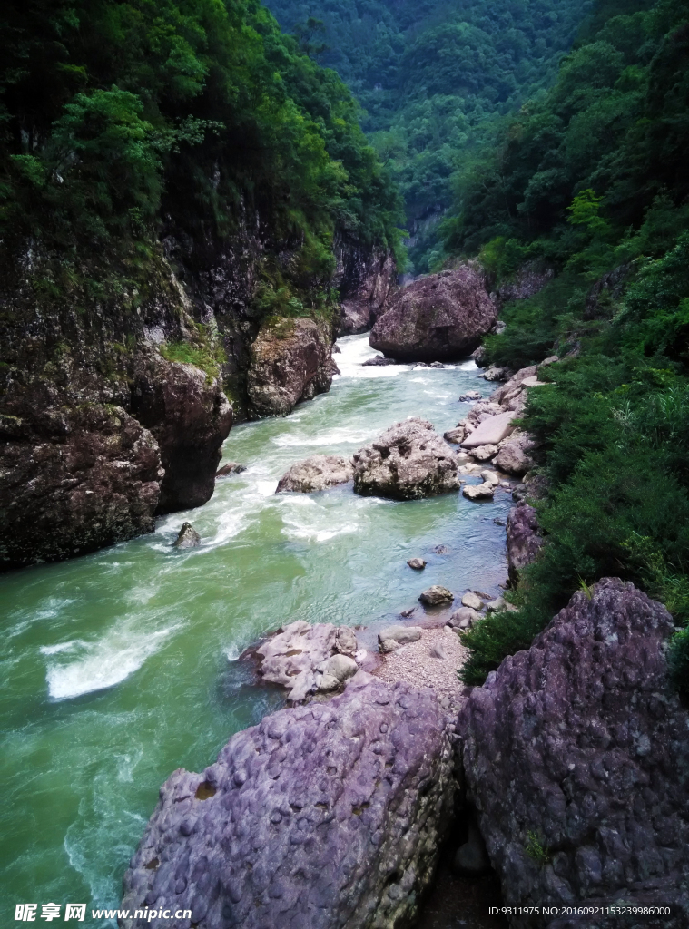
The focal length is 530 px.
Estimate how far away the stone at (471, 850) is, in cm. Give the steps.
Edge pixels: (469, 818), (485, 872)
Physical span: about 40.7 cm
Apparent span = sqrt((485 - 469)^2 + (872 - 818)^2) = 56 px
Depth = focal length * physical span / apparent span = 530 * 40.7 / 56 = 385.2 cm
